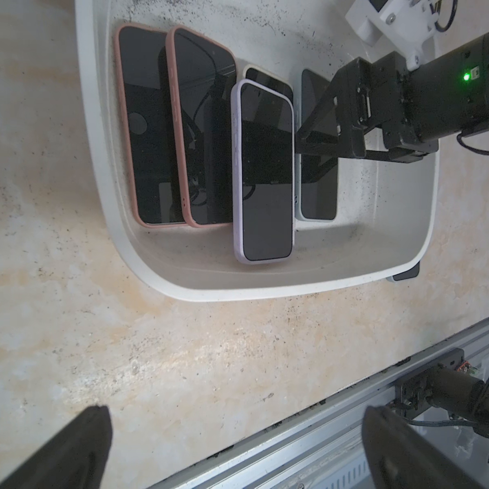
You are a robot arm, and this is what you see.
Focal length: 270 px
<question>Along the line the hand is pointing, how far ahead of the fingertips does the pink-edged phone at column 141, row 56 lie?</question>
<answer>The fingertips would draw even with the pink-edged phone at column 141, row 56 after a forward move of 0.18 meters.</answer>
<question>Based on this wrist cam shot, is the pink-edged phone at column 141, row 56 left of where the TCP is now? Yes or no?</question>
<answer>yes</answer>
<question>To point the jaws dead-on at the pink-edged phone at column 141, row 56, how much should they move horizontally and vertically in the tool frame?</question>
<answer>The alignment correction needed for the pink-edged phone at column 141, row 56 in the gripper frame is 0.06 meters to the left and 0.12 meters up.</answer>
